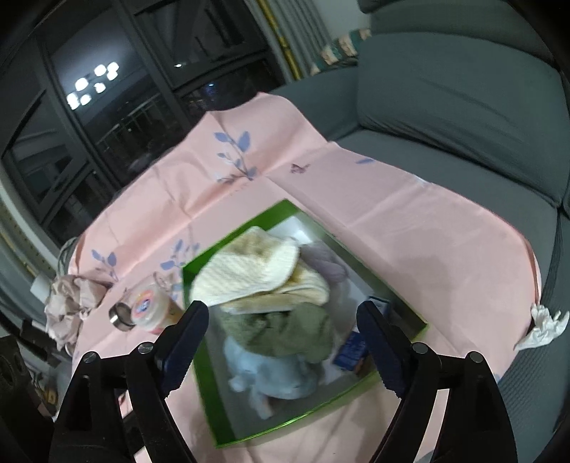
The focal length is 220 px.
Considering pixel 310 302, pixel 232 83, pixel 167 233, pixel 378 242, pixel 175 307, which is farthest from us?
pixel 232 83

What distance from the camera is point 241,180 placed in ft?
2.012

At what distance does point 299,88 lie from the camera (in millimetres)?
604

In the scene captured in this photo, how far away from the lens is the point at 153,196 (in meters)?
0.574

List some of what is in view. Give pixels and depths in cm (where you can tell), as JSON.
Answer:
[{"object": "white tissue wad", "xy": [540, 324]}, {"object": "pink cloth", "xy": [409, 232], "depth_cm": 29.1}, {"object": "olive towel", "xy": [292, 331], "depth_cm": 16.3}, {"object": "sofa", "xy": [464, 99]}, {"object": "cream knitted cloth", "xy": [248, 270], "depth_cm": 20.5}, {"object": "green box", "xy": [214, 402], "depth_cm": 16.9}]

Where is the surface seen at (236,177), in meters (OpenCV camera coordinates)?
(-0.134, -0.192, 0.604)

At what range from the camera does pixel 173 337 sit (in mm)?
78

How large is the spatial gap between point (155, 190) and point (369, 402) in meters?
0.703

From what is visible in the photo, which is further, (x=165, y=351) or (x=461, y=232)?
(x=461, y=232)

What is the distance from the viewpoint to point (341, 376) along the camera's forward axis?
0.188 metres

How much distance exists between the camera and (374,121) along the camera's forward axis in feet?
1.792

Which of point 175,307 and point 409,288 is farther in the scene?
point 175,307

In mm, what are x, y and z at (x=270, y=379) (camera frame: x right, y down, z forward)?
(-10, 112, 157)

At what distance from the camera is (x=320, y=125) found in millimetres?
621

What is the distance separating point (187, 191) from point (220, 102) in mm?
835

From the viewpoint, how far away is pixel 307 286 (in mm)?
189

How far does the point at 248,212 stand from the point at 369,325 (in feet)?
1.407

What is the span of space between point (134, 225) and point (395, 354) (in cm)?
72.6
